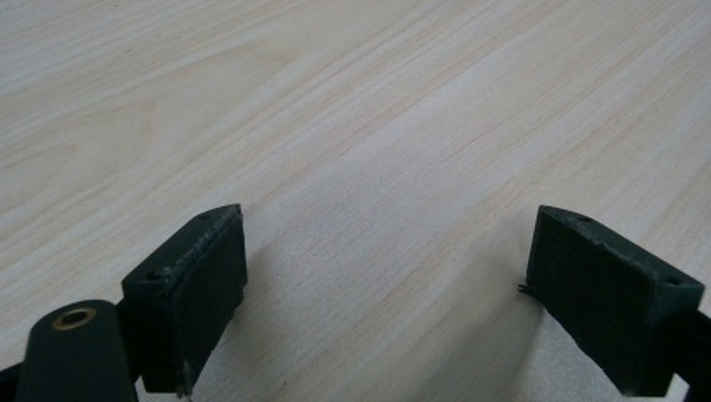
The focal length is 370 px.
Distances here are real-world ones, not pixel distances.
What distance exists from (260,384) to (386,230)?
58mm

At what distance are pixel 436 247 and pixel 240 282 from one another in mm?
60

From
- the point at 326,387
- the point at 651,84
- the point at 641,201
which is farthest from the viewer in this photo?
the point at 651,84

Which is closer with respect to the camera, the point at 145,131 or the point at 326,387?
the point at 326,387

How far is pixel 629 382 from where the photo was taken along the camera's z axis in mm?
67

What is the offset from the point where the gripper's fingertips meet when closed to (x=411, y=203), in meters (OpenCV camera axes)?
(0.009, -0.007, 0.009)

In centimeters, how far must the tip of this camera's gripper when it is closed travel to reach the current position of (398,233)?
0.7

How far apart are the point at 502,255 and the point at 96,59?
7.09 inches

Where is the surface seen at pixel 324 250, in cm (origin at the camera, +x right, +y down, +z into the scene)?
(-1.0, 1.6, 11.6)

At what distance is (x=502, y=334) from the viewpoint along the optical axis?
0.104 metres

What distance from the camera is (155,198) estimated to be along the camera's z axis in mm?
125

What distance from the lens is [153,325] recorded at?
6.1 cm

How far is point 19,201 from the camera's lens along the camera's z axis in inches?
4.91

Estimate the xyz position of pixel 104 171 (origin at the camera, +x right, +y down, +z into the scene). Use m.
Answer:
(-0.090, -0.011, 0.130)

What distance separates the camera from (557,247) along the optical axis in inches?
3.29

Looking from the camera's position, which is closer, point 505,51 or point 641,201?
point 641,201

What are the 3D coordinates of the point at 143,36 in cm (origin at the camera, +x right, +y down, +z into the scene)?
(-9.5, -7.4, 16.1)

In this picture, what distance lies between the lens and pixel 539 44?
156mm

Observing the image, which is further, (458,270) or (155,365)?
(458,270)

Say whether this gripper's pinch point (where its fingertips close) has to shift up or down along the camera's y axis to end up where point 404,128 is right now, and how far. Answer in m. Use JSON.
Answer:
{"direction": "up", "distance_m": 0.035}

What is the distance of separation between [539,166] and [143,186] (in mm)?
140

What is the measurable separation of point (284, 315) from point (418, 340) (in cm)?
4.0

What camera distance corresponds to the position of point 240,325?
0.106 m

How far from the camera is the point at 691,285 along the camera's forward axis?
0.198 ft

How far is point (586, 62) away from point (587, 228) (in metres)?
0.108

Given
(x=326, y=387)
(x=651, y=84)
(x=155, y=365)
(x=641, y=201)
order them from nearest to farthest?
1. (x=155, y=365)
2. (x=326, y=387)
3. (x=641, y=201)
4. (x=651, y=84)

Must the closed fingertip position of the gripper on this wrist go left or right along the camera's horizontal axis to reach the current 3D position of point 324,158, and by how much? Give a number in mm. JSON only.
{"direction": "left", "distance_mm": 21}
